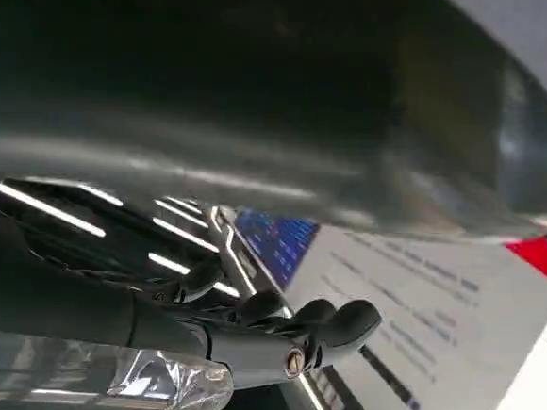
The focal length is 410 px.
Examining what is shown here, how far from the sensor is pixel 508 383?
2.532 m

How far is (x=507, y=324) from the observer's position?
8.863ft

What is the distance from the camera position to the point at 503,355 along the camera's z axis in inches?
103.68

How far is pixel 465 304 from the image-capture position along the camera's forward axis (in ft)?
9.912

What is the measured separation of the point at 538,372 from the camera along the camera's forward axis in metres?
2.532
